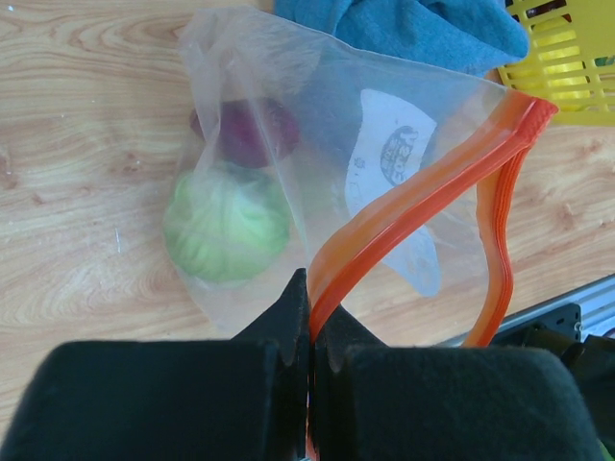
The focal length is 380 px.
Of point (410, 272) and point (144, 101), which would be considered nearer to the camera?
point (144, 101)

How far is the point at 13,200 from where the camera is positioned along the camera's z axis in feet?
0.95

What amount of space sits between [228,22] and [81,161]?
0.564 ft

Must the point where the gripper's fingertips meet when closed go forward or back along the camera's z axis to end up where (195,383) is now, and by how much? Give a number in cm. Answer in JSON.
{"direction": "back", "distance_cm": 11.7}

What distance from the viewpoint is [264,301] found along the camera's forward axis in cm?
37.3

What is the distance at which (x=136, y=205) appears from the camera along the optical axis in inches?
12.73

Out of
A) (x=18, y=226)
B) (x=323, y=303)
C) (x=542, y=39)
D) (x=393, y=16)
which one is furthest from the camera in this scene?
(x=542, y=39)

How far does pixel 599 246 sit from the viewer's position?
0.56m

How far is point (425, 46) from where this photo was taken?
24.9cm

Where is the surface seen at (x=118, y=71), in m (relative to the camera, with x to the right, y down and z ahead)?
(-0.159, -0.132, 0.303)

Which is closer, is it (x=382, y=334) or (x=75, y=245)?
(x=75, y=245)

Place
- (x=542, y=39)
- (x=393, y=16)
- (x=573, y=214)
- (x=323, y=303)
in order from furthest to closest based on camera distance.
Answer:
(x=573, y=214), (x=542, y=39), (x=393, y=16), (x=323, y=303)

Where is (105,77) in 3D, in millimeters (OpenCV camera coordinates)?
(-168, -127, 300)

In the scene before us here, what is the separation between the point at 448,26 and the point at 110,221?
0.30 m

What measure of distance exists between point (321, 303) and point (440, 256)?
384 millimetres

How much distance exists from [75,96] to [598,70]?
0.45 metres

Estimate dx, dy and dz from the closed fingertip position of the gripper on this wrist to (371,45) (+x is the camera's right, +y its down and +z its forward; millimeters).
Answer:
(42, -152, 115)

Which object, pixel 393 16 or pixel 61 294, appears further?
pixel 61 294

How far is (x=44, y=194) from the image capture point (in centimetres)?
29.7

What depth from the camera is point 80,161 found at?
0.30 m

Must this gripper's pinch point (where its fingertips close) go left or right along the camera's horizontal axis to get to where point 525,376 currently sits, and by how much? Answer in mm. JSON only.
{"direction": "right", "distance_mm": 19}

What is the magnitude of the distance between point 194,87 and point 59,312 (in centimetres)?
22.4

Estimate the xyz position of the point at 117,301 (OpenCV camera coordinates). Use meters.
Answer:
(-0.173, 0.059, 0.329)

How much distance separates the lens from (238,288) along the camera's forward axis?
14.20 inches

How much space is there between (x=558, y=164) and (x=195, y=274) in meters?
0.49

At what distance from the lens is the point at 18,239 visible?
296 mm

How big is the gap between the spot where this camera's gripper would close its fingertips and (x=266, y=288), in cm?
22.7
